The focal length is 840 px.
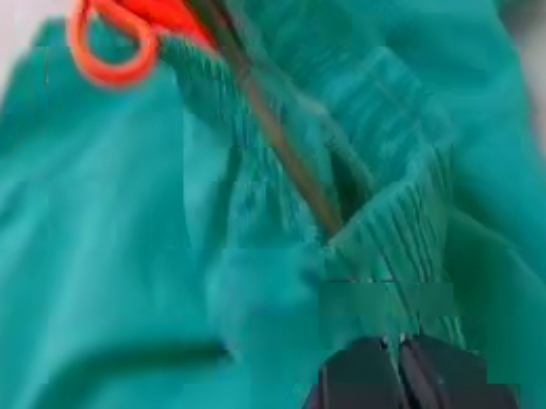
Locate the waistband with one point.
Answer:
[382,273]

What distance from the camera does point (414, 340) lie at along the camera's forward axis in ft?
0.277

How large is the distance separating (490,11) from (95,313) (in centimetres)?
14.5

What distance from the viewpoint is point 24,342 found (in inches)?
8.70

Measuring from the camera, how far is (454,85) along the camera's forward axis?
237mm

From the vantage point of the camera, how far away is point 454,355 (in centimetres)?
8.2

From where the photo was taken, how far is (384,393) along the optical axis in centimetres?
7.5

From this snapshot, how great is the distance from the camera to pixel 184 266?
19.8 centimetres

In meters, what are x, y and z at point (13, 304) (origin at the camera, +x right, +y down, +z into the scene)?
(-0.069, 0.027, 0.224)

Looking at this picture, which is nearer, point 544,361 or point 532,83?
point 544,361

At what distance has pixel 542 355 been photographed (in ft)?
0.542

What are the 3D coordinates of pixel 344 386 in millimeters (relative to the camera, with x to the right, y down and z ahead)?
(7, 17, 75)

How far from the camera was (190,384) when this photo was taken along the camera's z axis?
18.7cm

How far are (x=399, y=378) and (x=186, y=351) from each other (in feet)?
0.375

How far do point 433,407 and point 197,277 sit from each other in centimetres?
12.7
